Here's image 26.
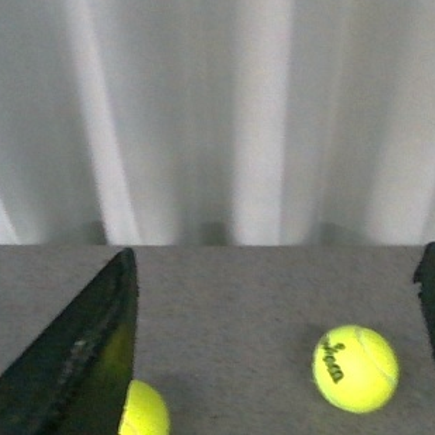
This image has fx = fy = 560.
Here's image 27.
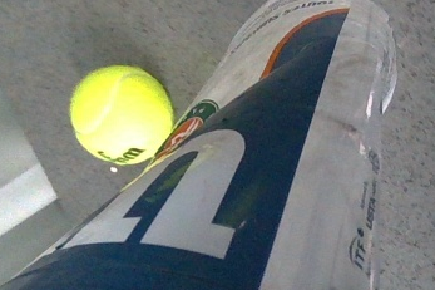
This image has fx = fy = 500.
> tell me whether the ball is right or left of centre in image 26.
right
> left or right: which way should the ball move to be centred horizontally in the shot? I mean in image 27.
right
